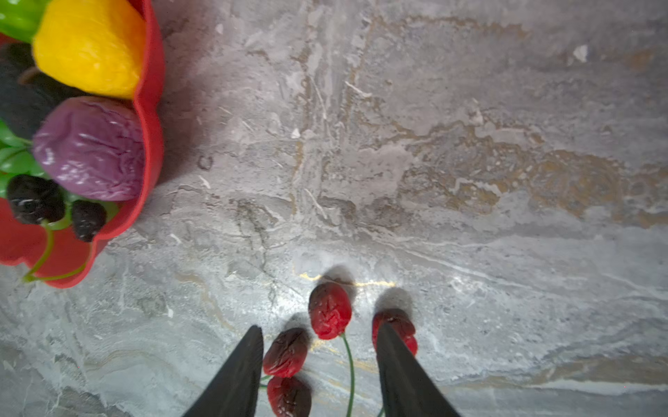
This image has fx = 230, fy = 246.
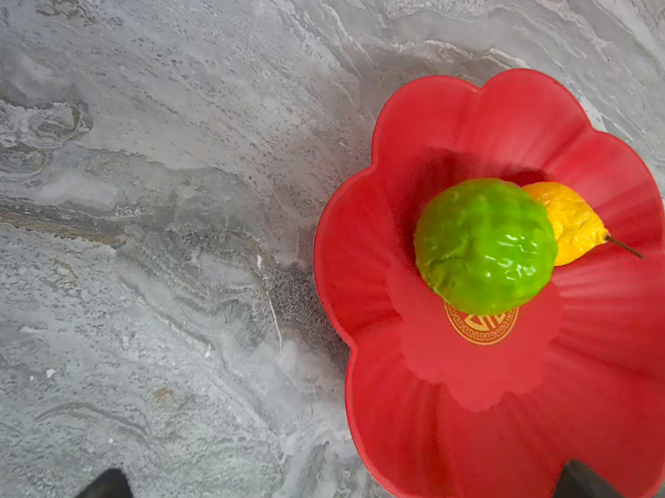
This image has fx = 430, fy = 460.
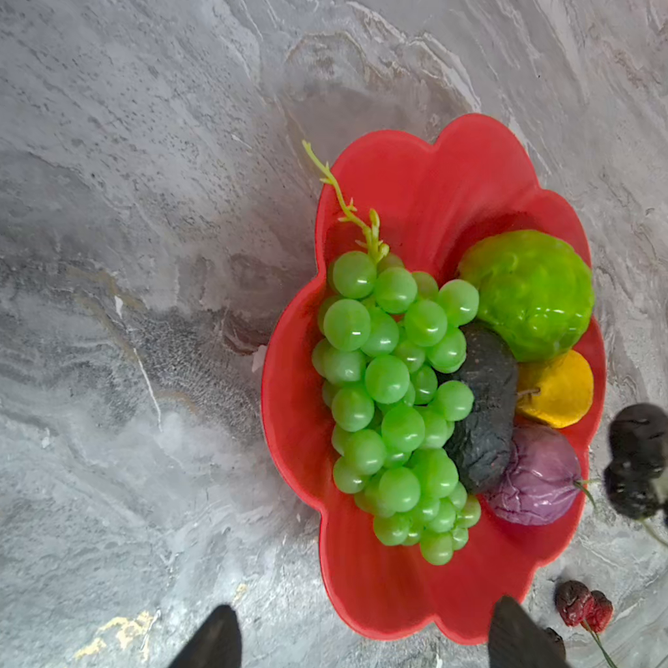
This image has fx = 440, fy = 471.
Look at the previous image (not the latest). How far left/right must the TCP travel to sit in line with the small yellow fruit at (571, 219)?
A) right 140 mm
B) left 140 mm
A
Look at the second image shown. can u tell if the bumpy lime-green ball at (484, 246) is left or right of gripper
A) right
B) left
A
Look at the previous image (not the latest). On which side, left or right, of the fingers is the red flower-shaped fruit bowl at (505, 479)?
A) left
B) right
B
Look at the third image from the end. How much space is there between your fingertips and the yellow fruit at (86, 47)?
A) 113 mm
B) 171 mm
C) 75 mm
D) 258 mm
B
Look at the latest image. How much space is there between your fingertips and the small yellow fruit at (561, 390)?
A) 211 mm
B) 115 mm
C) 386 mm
A
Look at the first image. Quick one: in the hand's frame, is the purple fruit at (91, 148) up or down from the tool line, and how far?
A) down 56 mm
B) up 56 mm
B
